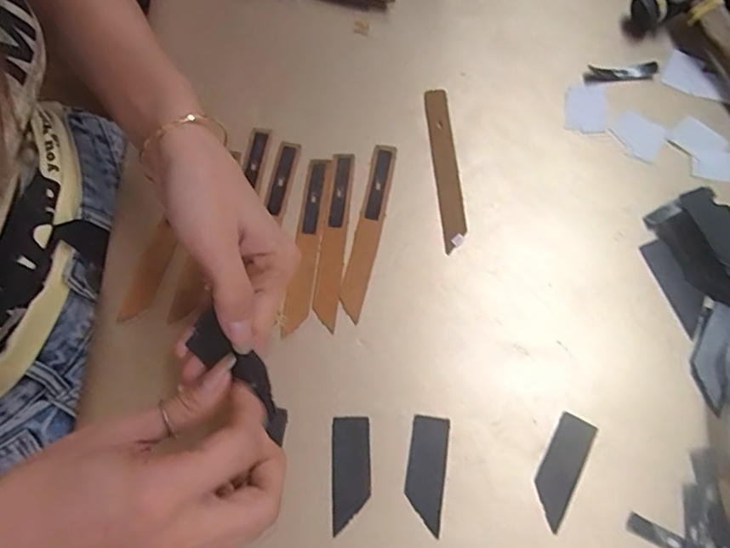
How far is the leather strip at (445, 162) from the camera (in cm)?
38.4
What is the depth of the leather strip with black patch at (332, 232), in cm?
36.9
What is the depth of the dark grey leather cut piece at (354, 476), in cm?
32.5
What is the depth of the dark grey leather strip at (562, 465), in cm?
32.3
